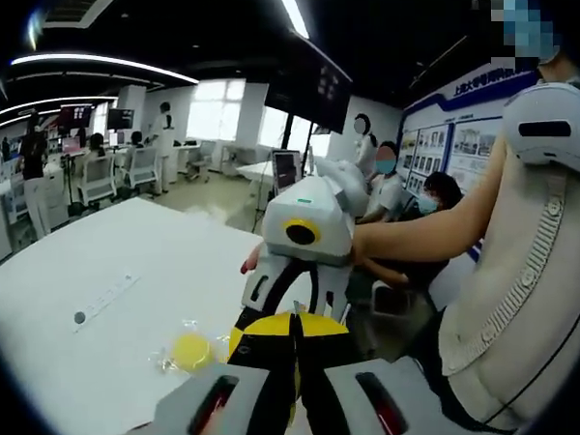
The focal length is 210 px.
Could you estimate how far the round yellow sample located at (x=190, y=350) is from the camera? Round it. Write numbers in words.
one foot

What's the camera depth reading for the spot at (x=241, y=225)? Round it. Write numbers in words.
nine feet

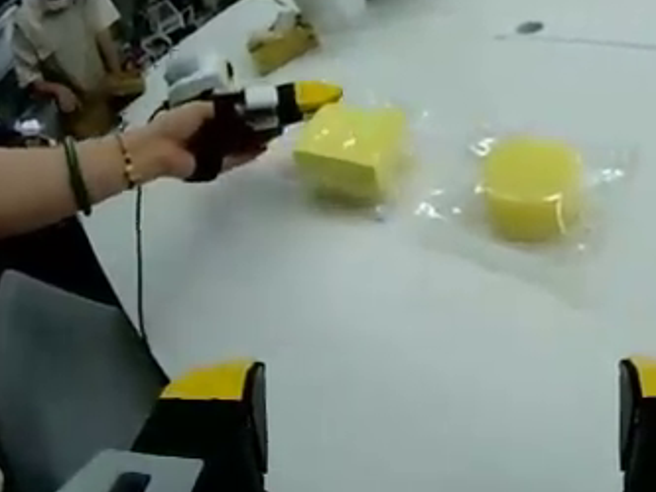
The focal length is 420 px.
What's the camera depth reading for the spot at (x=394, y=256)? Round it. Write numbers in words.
one foot

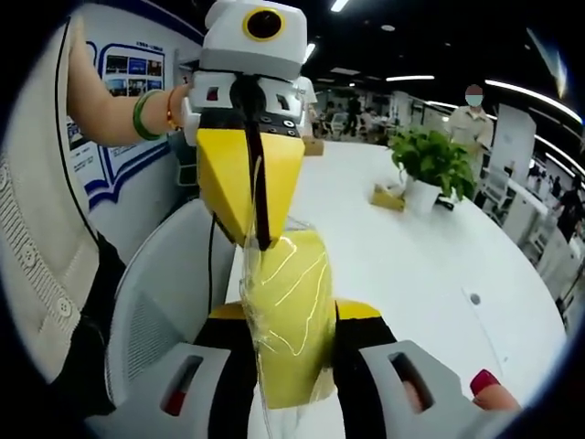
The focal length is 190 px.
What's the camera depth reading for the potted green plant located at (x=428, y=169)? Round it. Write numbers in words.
two feet

